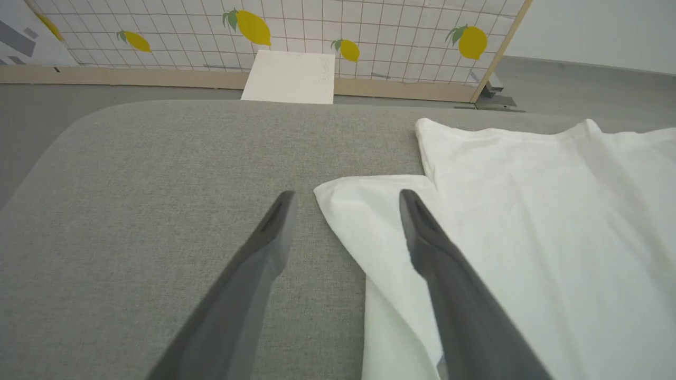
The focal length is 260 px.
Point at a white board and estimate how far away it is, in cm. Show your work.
Position in the image: (292, 75)
Endpoints: (249, 74), (333, 80)
Size in pixels = √((333 - 249)² + (80 - 74)²) = 84 px
True size ≈ 21.9 cm
Distance = focal length × true size / size in pixels = 260 × 21.9 / 84 = 67.8 cm
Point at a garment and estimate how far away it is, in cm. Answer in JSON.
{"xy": [552, 205], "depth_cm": 23.1}
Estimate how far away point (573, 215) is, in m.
0.23
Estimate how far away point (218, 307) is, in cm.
6.1
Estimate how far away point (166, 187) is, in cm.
23.1
